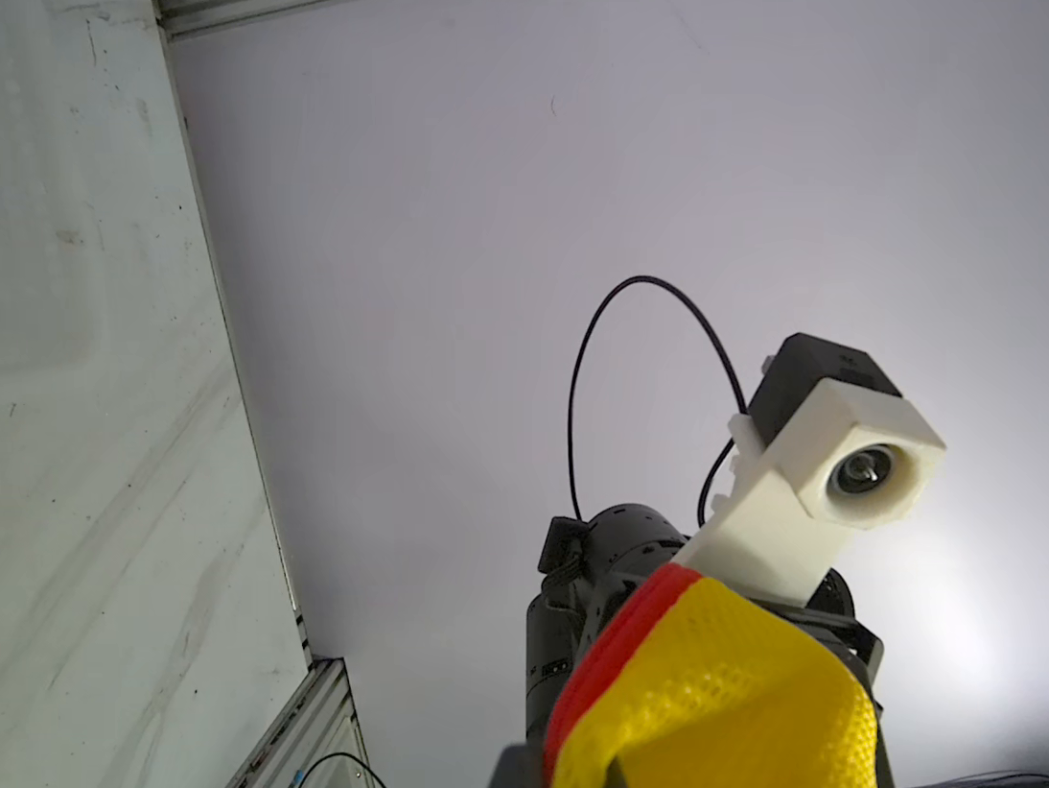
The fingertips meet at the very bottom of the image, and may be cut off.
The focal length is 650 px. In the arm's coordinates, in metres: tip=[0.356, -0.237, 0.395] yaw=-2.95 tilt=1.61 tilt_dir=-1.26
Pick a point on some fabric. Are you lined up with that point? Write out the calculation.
Fabric: pixel (728, 709)
Spot straight below the gripper: (564, 782)
Offset right in the picture: about 0.002 m
Offset up in the picture: about 0.008 m
Picture right, in the arm's axes = (cos(yaw), sin(yaw)) = (cos(-2.95), sin(-2.95)) = (-0.982, -0.190)
Picture up, in the arm's axes = (-sin(yaw), cos(yaw)) = (0.190, -0.982)
Move = offset right * picture right + offset up * picture up = 0.002 * (-0.982, -0.190) + 0.008 * (0.190, -0.982) = (0.000, -0.008) m
Goal = tip + move = (0.356, -0.237) + (0.000, -0.008) = (0.356, -0.245) m
Distance to move = sqrt(0.000^2 + (-0.008)^2) = 0.008 m
Lined up (within 0.02 m)? 0.008 < 0.02, so yes
